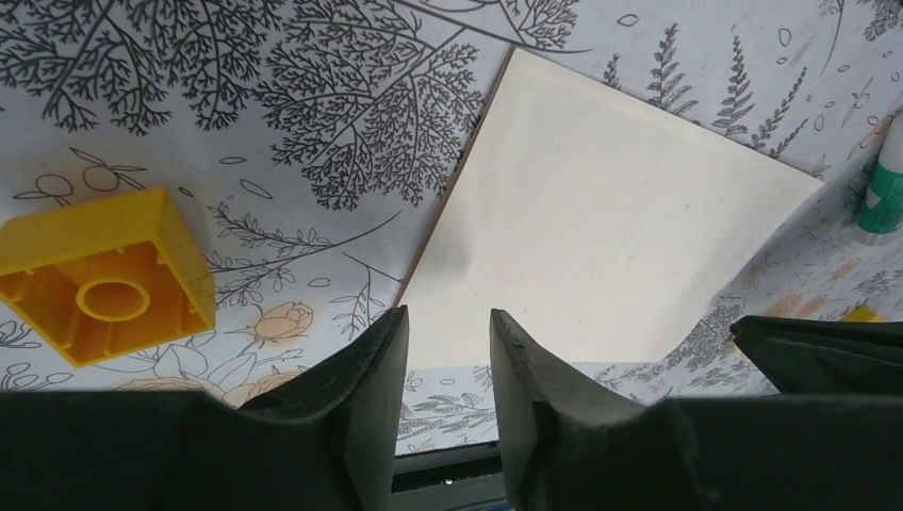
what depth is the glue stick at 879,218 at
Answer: 0.239 metres
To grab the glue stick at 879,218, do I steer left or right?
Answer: right
